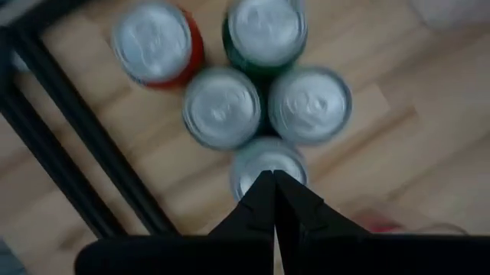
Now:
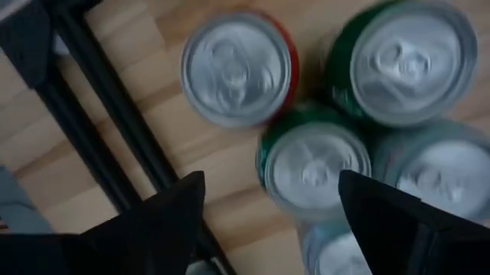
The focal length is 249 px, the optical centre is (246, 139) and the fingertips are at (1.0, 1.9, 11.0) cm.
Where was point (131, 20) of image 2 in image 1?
[82, 38]
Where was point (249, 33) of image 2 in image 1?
[162, 16]
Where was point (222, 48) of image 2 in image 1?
[143, 26]
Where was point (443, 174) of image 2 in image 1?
[309, 94]
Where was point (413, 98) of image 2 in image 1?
[275, 40]
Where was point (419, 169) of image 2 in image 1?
[294, 94]
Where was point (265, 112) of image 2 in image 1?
[178, 67]
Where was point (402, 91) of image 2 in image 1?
[267, 37]
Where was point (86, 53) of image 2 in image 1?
[43, 66]
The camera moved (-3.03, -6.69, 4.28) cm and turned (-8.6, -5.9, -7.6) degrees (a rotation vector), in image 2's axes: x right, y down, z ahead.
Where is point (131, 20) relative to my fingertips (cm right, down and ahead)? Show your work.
Match in image 1: (82, 38)
Lens distortion: small
Corrected for the turn = (82, 38) rotated by (8.6, 5.9, 7.6) degrees = (122, -21)
Disparity in y = -21 - 20 = -41 px
Pixels from centre = -21 - 139 = -160 px
Depth = (focal length * move down - pixels from centre * move ahead) / disparity = (249 * (-6.69) - (-160) * 4.28) / (-41) = (-1665.81 - (-684.8)) / (-41) = -981.01 / (-41) = 23.9 cm
Right of the camera: about -11.3 cm
Down from the camera: about -11.7 cm
Offset = (right, down, depth) - fingertips = (-11.3, -11.7, 23.9) - (1.0, 1.9, 11.0) = (-12.3, -13.6, 12.9) cm
Between the fingers? no
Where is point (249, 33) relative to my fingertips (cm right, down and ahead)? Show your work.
Match in image 1: (162, 16)
Lens distortion: small
Corrected for the turn = (162, 16) rotated by (8.6, 5.9, 7.6) degrees = (204, -40)
Disparity in y = -40 - 33 = -73 px
Pixels from centre = -40 - 139 = -179 px
Depth = (focal length * move down - pixels from centre * move ahead) / disparity = (249 * (-6.69) - (-179) * 4.28) / (-73) = (-1665.81 - (-766.12)) / (-73) = -899.69 / (-73) = 12.3 cm
Right of the camera = (x - centre x) * depth / focal length = (249 - 246) * 12.3 / 249 = 0.1 cm
Down from the camera = (y - centre y) * depth / focal length = (33 - 139) * 12.3 / 249 = -5.2 cm
Offset = (right, down, depth) - fingertips = (0.1, -5.2, 12.3) - (1.0, 1.9, 11.0) = (-0.9, -7.1, 1.3) cm
Between the fingers? no
